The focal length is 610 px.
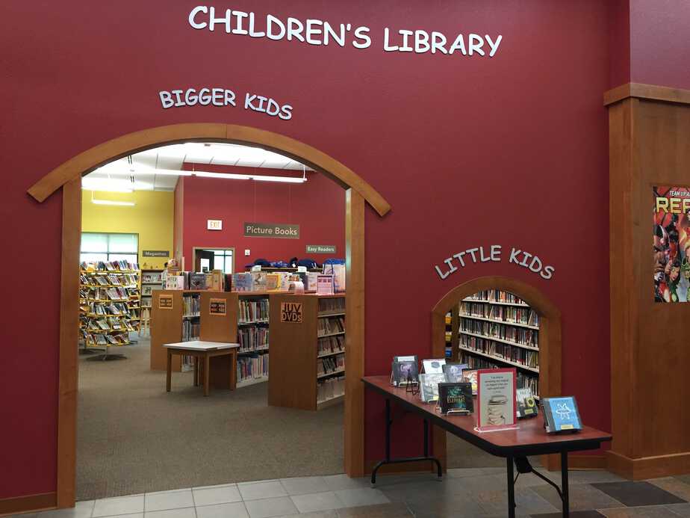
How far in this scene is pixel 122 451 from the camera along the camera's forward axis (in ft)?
19.2

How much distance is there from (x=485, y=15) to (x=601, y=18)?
1.11m

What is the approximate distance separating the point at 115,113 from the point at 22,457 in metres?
2.56

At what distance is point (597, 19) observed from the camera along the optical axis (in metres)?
5.55

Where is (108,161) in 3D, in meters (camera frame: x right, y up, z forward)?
(-1.79, 0.74, 4.59)

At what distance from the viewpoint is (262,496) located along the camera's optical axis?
465 centimetres

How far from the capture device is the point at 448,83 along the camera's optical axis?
5.33 meters

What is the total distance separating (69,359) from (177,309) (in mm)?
5885

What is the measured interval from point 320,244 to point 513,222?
11575 mm

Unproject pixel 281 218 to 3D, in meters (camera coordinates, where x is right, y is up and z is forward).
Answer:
(-1.71, 1.09, 16.45)

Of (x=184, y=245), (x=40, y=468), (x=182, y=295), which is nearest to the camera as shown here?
(x=40, y=468)

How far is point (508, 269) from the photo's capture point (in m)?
5.39

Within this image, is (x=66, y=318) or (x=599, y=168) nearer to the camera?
(x=66, y=318)

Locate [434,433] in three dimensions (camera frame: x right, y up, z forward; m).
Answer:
(0.77, -1.50, 5.21)

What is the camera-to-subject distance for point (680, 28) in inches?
212

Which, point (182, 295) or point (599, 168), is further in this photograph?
point (182, 295)

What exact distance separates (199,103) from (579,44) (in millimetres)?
3451

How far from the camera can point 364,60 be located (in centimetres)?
514

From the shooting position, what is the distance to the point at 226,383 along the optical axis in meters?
8.92

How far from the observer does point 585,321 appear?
216 inches

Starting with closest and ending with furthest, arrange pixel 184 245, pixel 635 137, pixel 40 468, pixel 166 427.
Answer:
pixel 40 468
pixel 635 137
pixel 166 427
pixel 184 245

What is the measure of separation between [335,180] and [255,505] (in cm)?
264
